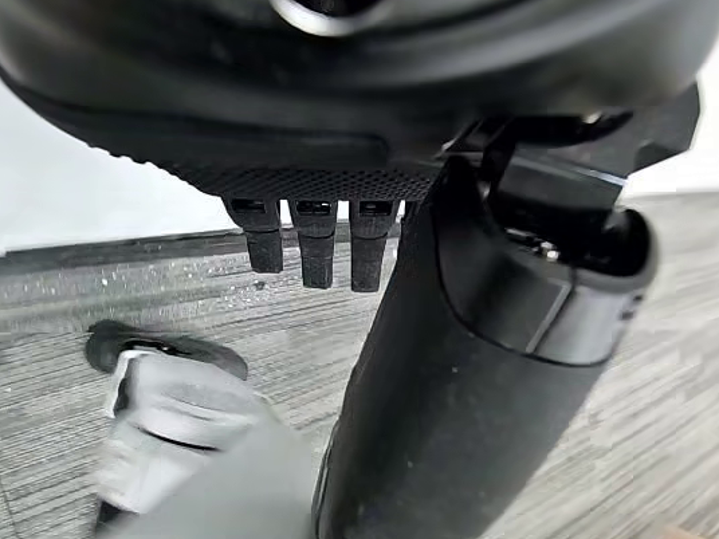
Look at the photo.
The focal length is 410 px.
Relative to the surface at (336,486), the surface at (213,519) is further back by five centimetres.
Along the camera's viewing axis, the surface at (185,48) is five centimetres out.
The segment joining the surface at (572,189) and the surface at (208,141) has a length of five centimetres.
